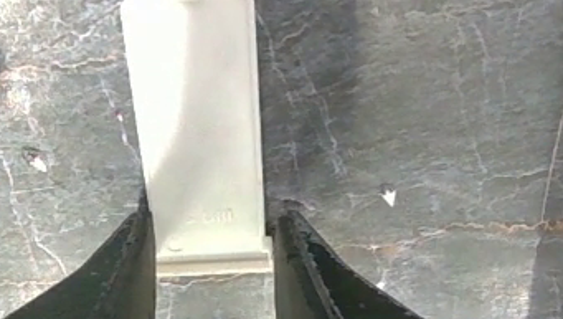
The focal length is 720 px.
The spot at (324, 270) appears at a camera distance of 0.110 metres.
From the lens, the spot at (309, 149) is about 0.143 metres away.
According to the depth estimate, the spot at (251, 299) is 0.164 metres from the camera.
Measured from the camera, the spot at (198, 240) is 0.152 metres away.
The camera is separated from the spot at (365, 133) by 0.142 metres.
